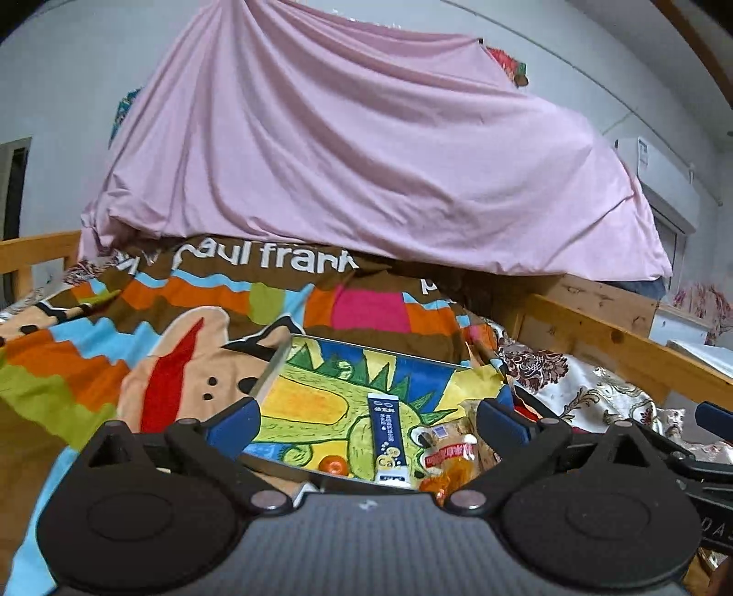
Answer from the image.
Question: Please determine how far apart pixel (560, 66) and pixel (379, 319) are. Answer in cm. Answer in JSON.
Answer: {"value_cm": 143.1}

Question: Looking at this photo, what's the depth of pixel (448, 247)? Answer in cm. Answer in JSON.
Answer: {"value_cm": 71.7}

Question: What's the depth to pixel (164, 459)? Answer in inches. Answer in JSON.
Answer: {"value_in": 3.1}

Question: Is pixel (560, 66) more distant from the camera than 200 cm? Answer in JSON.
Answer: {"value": false}

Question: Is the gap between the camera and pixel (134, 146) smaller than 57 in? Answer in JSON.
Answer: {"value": true}

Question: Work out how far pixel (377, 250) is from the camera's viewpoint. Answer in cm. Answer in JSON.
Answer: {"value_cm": 72.1}

